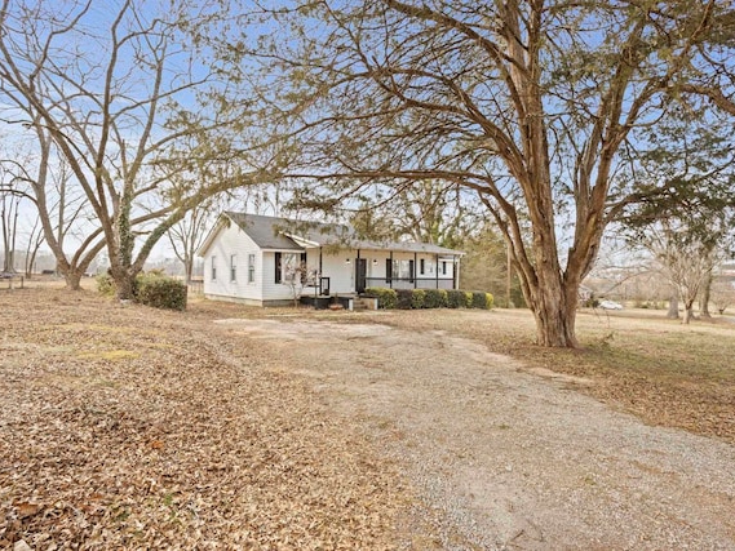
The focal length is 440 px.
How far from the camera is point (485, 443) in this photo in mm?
4168

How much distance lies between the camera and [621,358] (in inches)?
365

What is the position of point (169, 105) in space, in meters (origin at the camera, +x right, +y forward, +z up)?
(-3.04, 6.81, 2.63)

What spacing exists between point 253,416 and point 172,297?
40.8 feet

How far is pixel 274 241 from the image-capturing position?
20.5 m

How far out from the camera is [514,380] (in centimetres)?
697

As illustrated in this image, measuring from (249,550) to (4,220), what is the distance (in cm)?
4758

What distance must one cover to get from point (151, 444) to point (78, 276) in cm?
2080

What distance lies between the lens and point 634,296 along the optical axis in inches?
1391

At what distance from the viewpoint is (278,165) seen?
724 centimetres

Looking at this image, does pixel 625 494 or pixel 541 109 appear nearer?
pixel 625 494

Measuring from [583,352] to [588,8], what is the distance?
21.5ft

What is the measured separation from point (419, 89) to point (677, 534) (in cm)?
696

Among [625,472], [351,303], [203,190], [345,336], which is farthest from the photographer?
[351,303]

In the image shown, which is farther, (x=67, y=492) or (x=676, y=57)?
(x=676, y=57)

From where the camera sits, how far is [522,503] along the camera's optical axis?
302 centimetres

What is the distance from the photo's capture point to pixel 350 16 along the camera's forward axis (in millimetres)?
5935

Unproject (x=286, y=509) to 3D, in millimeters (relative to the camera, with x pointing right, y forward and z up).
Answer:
(-526, 2852, -1513)

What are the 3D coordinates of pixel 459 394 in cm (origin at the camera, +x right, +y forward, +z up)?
(125, 597, -161)

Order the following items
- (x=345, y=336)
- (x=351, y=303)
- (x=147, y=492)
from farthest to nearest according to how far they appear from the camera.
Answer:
(x=351, y=303) > (x=345, y=336) > (x=147, y=492)

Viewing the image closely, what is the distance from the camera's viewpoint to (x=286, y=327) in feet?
42.3

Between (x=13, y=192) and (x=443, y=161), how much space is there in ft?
62.9

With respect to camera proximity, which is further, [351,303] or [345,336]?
[351,303]
